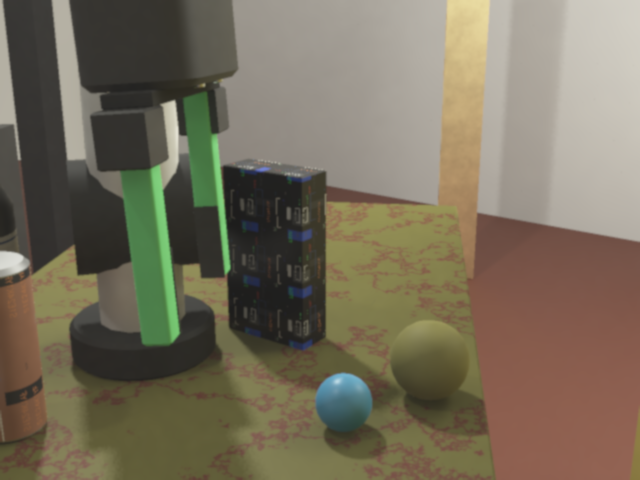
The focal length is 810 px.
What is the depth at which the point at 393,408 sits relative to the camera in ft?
2.099

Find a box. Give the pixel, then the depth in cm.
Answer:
[276, 251], 73.0 cm

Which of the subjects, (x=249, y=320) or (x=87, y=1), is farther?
(x=249, y=320)

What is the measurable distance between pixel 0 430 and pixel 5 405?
0.067ft

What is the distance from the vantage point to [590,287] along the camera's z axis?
2.991 meters

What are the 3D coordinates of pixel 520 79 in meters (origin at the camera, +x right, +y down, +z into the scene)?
(0.920, -0.736, 3.693)

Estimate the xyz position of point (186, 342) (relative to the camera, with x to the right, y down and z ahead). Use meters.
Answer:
(-0.115, 0.088, 0.691)

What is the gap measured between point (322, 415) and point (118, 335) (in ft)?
0.673

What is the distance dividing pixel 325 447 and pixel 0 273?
26.0 centimetres

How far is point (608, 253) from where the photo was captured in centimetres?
337.5

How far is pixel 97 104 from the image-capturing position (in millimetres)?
620

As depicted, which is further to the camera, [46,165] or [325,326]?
[46,165]

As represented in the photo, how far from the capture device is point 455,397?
657 millimetres

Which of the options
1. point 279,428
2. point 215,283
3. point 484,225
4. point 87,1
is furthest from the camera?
point 484,225

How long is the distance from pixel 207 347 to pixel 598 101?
3152 mm

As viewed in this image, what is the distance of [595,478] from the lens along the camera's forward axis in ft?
5.989

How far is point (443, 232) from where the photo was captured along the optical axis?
3.614 ft

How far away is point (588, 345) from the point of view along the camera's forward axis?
2.505 metres
